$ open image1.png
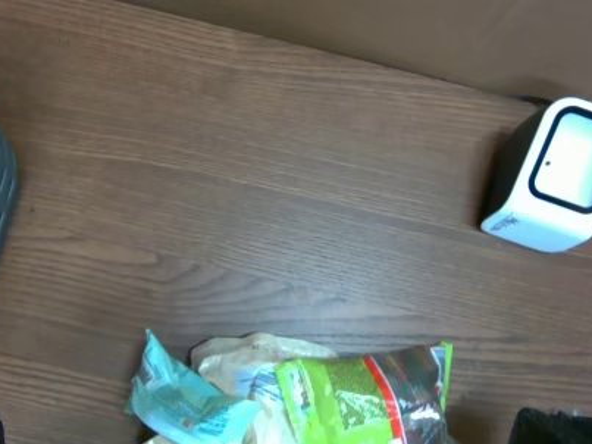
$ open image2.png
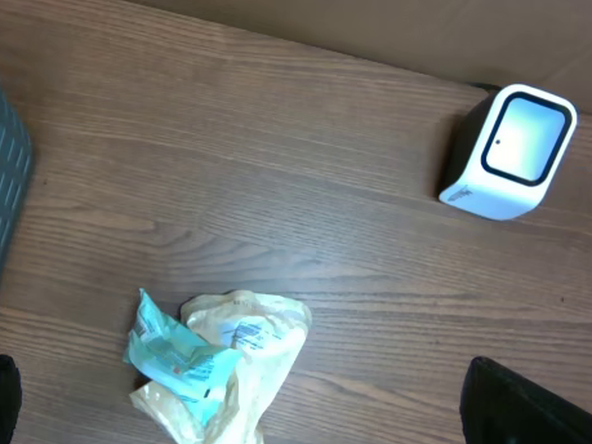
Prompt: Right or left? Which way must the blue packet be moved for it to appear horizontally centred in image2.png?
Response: right

